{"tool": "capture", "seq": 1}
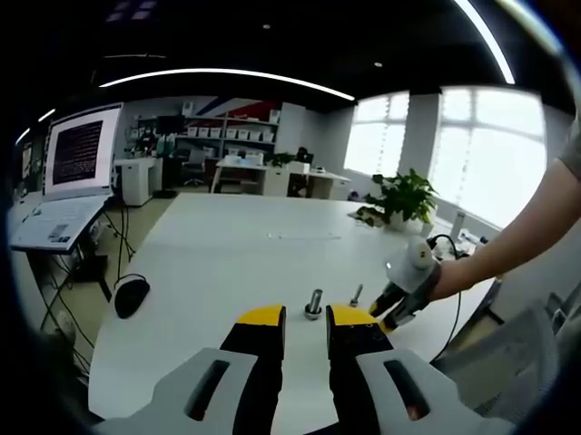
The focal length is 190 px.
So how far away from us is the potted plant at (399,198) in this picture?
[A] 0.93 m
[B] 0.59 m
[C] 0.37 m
[A] 0.93 m
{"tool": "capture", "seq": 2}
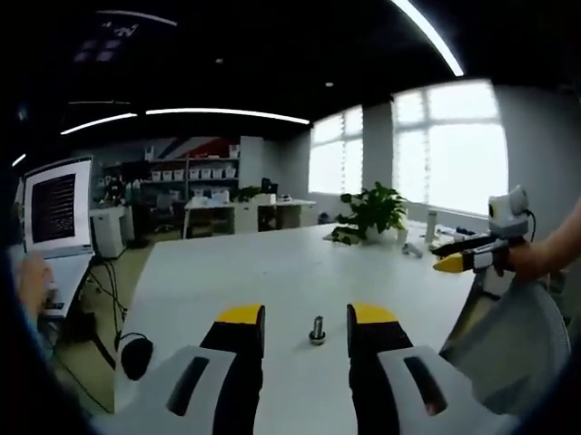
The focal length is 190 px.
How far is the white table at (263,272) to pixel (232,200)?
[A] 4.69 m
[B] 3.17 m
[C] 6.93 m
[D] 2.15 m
[B] 3.17 m
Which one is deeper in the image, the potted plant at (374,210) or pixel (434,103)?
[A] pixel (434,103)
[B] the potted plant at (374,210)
[A] pixel (434,103)
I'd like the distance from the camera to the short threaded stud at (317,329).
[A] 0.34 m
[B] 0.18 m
[A] 0.34 m
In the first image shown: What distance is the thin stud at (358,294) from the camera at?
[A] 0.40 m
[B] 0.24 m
[A] 0.40 m
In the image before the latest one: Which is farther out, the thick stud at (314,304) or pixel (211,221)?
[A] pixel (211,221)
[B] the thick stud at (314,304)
[A] pixel (211,221)
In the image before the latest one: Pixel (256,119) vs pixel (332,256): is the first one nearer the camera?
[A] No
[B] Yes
[A] No
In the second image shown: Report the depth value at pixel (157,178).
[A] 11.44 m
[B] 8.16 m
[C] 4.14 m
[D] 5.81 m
[C] 4.14 m
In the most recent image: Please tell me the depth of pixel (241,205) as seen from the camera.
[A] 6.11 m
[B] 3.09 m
[B] 3.09 m
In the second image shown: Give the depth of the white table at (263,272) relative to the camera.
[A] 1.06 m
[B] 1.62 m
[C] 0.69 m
[C] 0.69 m
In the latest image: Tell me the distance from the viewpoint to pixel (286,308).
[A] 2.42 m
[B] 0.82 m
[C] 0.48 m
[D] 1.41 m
[C] 0.48 m
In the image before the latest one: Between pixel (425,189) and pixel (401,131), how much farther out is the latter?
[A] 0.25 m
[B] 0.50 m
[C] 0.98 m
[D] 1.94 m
[D] 1.94 m
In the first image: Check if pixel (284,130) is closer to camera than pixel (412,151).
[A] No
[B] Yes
[A] No
